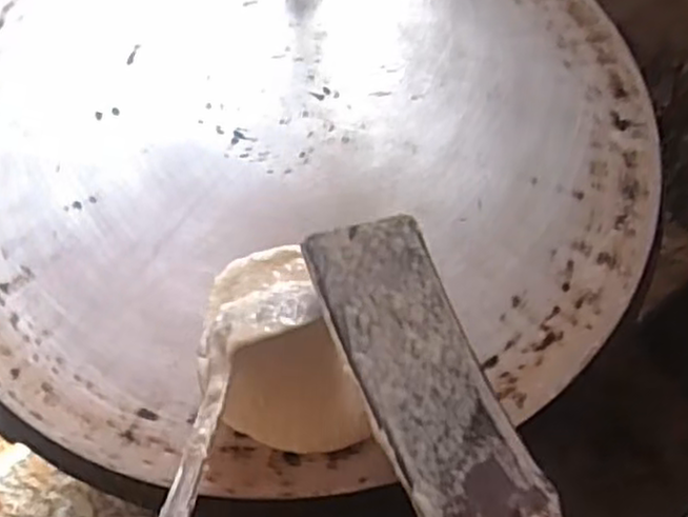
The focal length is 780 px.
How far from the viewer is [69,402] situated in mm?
566

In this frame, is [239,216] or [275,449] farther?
[239,216]

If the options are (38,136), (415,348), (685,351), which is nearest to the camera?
(415,348)

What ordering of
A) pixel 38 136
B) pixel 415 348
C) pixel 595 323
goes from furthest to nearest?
1. pixel 38 136
2. pixel 595 323
3. pixel 415 348

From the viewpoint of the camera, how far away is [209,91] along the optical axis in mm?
687

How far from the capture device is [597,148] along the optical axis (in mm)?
674

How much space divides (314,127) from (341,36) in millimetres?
108

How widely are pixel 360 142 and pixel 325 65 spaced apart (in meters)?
0.089

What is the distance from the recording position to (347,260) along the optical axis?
0.499 metres

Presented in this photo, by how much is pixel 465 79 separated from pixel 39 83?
0.388 meters

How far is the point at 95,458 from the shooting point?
54.9cm

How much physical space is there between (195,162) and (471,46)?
27.7 centimetres

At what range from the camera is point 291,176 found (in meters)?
0.649

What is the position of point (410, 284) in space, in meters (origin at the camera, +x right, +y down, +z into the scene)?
(0.044, 0.018, 0.529)

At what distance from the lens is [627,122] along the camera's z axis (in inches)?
26.98

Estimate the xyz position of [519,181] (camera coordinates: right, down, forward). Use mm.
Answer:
(144, -64, 654)

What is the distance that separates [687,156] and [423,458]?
73.7 cm

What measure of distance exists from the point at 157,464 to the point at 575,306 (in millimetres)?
331

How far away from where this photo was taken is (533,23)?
738 millimetres

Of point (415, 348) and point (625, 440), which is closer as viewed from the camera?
point (415, 348)

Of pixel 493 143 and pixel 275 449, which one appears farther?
pixel 493 143

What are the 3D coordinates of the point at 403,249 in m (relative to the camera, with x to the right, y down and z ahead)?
(0.040, -0.007, 0.534)

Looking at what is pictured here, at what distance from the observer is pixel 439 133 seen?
26.54 inches
